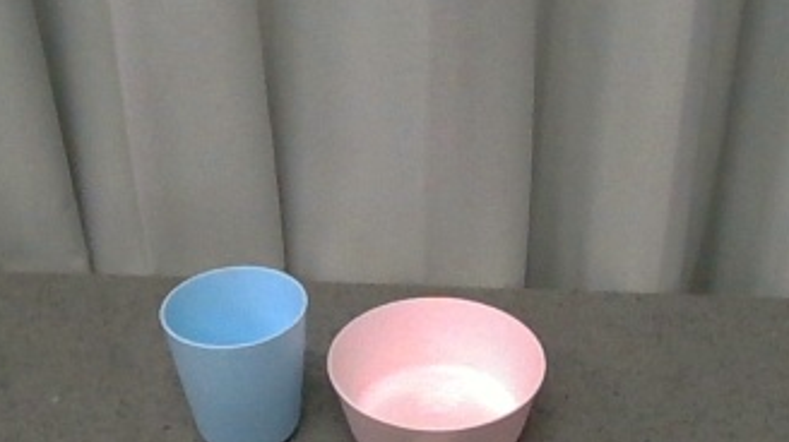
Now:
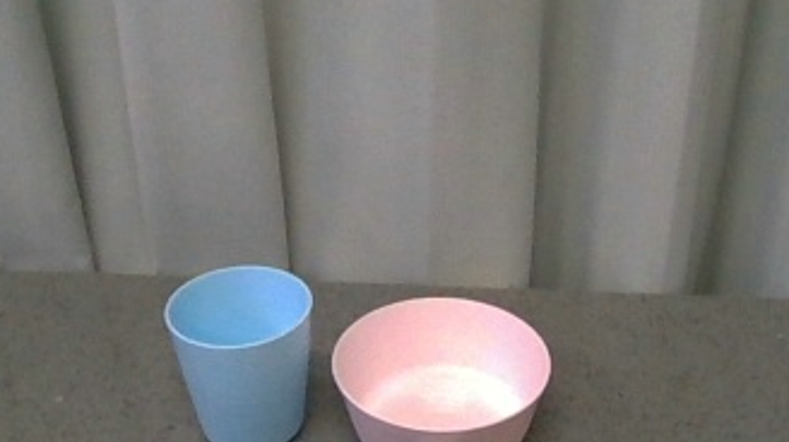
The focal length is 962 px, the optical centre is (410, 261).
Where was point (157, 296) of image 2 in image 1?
[153, 297]
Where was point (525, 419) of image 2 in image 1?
[520, 418]
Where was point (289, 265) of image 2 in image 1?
[285, 265]
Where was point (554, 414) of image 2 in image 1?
[549, 413]
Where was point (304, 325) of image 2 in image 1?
[299, 325]
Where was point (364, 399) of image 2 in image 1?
[360, 399]
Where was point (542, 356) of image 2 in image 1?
[537, 355]
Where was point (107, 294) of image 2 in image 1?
[103, 295]
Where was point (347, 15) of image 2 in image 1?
[342, 16]
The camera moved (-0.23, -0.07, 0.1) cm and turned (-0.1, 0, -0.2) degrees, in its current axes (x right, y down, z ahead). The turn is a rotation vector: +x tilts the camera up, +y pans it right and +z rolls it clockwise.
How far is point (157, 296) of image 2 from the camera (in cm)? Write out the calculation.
Match in image 1: (153, 297)
Lens distortion: small
Corrected for the turn = (153, 297) rotated by (0.1, 0, 0.2) degrees = (153, 294)
Shift in x = 153 − 157 = -4 px, too small to triangulate
Depth by eye ≈ 66.9 cm
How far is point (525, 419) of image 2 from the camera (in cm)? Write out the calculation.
Match in image 1: (520, 418)
Lens distortion: small
Corrected for the turn = (520, 418) rotated by (0.1, 0, 0.2) degrees = (519, 417)
Shift in x = 519 − 525 = -6 px, too small to triangulate
Depth by eye ≈ 50.4 cm
